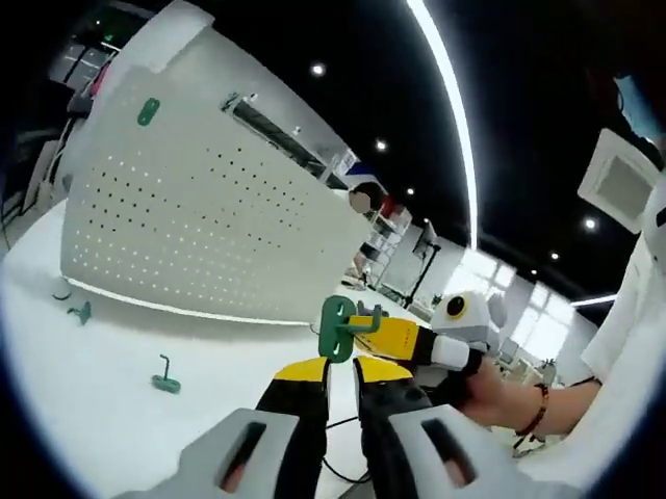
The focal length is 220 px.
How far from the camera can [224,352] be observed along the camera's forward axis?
335 millimetres

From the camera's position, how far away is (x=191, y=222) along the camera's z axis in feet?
1.024

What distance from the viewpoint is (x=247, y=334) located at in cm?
43.9

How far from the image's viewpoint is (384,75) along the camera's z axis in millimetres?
1889

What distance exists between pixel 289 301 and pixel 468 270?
5.901m

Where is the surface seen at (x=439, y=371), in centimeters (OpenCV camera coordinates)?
(8.3, 9.6, 14.8)

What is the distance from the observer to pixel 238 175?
336 millimetres

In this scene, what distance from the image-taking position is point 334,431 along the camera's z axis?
0.918ft

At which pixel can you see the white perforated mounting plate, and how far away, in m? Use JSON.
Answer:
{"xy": [198, 208], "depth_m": 0.310}

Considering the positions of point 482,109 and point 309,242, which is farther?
point 482,109

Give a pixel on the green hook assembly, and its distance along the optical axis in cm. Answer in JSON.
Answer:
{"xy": [338, 326], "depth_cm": 13.3}

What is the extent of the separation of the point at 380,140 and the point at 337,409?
3827 millimetres

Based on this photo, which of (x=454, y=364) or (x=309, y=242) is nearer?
(x=454, y=364)

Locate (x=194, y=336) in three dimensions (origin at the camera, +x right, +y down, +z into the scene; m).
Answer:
(-0.266, 0.150, 0.322)

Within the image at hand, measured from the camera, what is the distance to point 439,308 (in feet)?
0.734

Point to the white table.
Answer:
[94, 415]

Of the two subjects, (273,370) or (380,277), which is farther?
(380,277)

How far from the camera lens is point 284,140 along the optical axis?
2.429m

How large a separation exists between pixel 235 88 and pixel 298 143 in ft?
3.735

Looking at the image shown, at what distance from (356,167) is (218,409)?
424.7 centimetres
